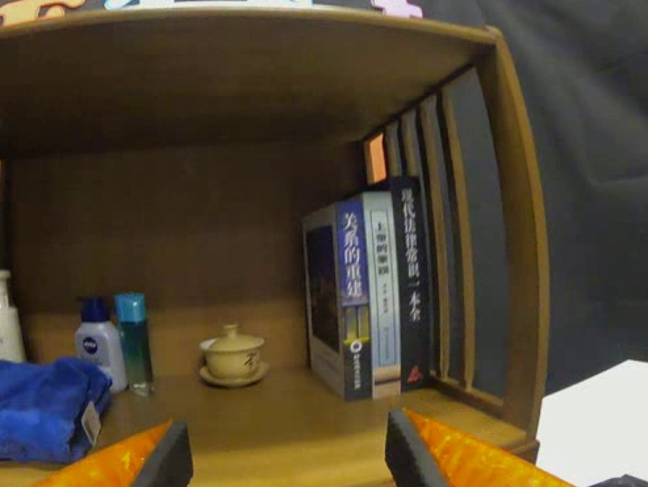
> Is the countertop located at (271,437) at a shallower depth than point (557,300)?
Yes
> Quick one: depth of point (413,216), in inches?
It's about 18.9 inches away.
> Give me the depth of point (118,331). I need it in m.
Estimated at 0.490 metres.
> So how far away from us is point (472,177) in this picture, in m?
Close to 1.116 metres.
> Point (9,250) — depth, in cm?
About 51.5 centimetres.
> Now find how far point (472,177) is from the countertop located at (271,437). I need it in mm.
Just about 970 millimetres.
